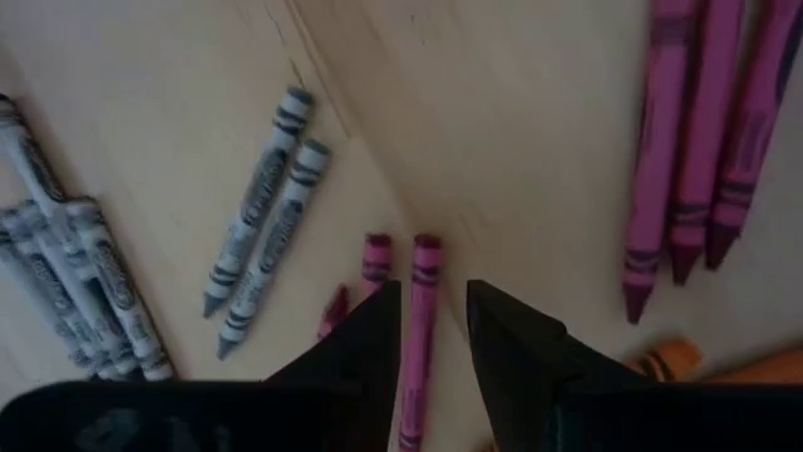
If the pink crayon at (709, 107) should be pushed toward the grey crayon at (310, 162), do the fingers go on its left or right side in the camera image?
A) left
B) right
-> B
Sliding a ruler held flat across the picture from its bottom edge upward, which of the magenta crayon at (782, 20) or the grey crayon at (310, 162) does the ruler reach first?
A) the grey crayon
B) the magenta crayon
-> A
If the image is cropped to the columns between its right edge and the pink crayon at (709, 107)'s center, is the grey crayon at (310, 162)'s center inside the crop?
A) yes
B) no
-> B
